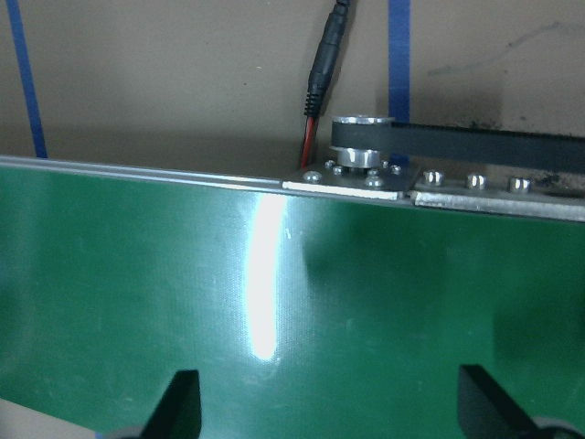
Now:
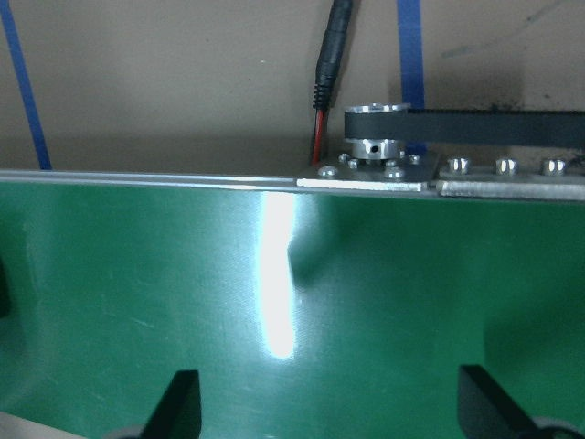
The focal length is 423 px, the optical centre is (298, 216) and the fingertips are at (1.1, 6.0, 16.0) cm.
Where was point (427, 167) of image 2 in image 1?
[406, 178]
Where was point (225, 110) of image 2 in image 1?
[220, 111]
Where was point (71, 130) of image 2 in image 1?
[70, 121]
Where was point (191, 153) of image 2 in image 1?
[185, 150]
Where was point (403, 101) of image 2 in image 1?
[389, 115]
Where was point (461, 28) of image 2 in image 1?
[447, 49]
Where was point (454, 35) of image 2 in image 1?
[441, 55]
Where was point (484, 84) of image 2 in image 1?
[466, 103]
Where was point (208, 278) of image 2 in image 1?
[197, 274]
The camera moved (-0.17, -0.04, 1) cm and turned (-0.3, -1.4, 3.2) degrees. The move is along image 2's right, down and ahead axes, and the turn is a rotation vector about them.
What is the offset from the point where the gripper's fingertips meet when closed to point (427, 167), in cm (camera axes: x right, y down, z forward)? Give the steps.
Match in image 1: (406, 178)
Lens distortion: small
Without the rotation = (406, 178) rotated by (0.3, 1.4, -3.2) degrees = (415, 169)
Shift in x = 415 − 427 = -12 px
Pixels from centre = 415 − 298 = 117 px
Depth = (focal length × move right − pixels from centre × move ahead) ÷ shift = (423 × (-0.17) − 117 × 1) ÷ (-12) = (-71.91 − 117) ÷ (-12) = -188.91 ÷ (-12) = 15.7 cm
Right of the camera = (x − centre x) × depth ÷ focal length = (427 − 298) × 15.7 ÷ 423 = 4.8 cm
Down from the camera = (y − centre y) × depth ÷ focal length = (167 − 216) × 15.7 ÷ 423 = -1.8 cm
From the fingertips = (right, down, depth) − fingertips = (4.8, -1.8, 15.7) − (1.1, 6.0, 16.0) = (3.7, -7.8, -0.3) cm
Between the fingers? no
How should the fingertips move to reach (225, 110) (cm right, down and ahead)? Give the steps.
Match in image 1: (220, 111)
Lens distortion: small
Without the rotation = (220, 111) rotated by (0.3, 1.4, -3.2) degrees = (225, 113)
Shift in y = 113 − 110 = 3 px, too small to triangulate
Depth by eye ≈ 23.4 cm
Right of the camera = (x − centre x) × depth ÷ focal length = (225 − 298) × 23.4 ÷ 423 = -4.0 cm
Down from the camera = (y − centre y) × depth ÷ focal length = (110 − 216) × 23.4 ÷ 423 = -5.9 cm
From the fingertips = (right, down, depth) − fingertips = (-4.0, -5.9, 23.4) − (1.1, 6.0, 16.0) = (-5.1, -11.9, 7.4) cm
Between the fingers? no
